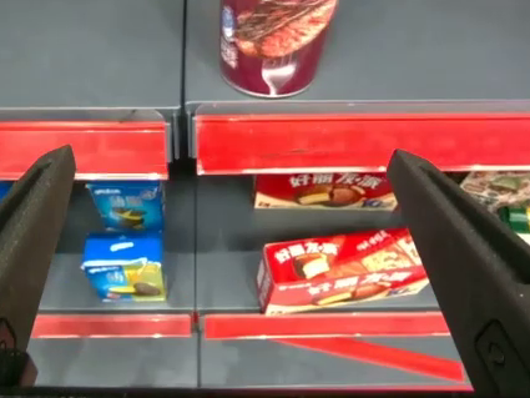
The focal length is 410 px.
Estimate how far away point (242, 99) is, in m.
0.254
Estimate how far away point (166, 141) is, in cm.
25.9
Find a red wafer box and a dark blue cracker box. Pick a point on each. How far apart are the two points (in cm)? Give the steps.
Red wafer box: pixel (322, 272), depth ≈ 48.8 cm
Dark blue cracker box: pixel (122, 256), depth ≈ 47.8 cm
Difference in the image plane ≈ 23.8 cm
Depth difference = 48.8 - 47.8 = 1.0 cm
Distance = √(difference in the image plane² + depth difference²) = √(23.8² + 1.0²) = 23.8 cm
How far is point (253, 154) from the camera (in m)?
0.259
